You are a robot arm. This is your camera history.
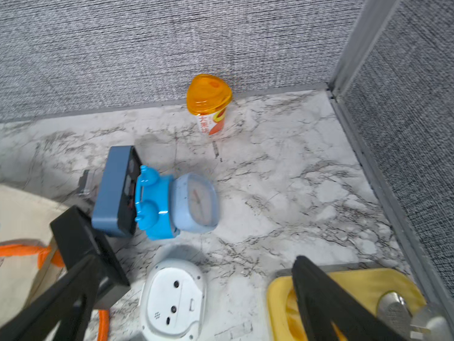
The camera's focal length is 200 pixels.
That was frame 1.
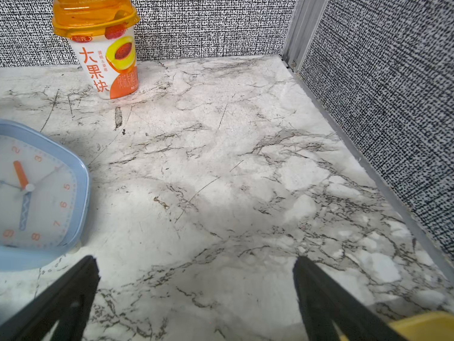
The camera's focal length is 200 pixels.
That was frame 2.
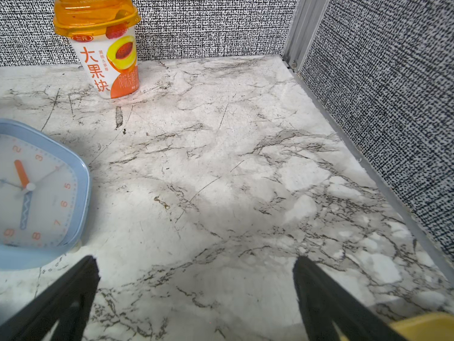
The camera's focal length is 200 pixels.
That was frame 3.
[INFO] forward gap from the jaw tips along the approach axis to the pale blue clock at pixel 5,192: 4.2 centimeters
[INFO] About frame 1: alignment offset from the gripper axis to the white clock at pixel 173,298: 4.0 centimeters to the left / 22.9 centimeters down
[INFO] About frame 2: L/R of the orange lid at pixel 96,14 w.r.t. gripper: Left
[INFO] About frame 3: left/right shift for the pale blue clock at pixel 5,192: 12.3 centimeters to the left
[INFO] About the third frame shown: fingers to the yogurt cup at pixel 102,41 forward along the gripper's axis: 20.8 centimeters
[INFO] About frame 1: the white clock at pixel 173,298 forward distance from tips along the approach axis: 12.2 centimeters
